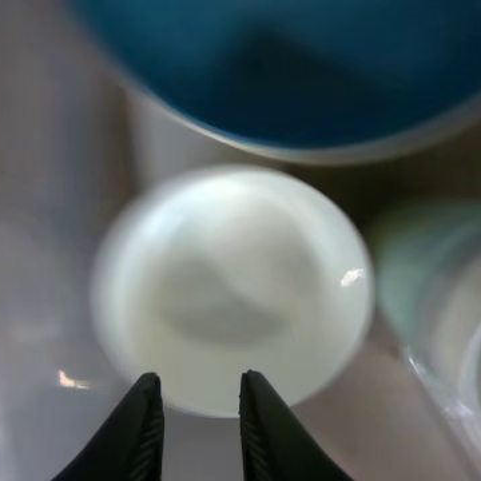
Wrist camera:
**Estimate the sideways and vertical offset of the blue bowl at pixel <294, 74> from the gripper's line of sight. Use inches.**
Right 1.6 inches and up 2.1 inches

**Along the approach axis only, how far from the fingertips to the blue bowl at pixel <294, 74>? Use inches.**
Approx. 5.5 inches

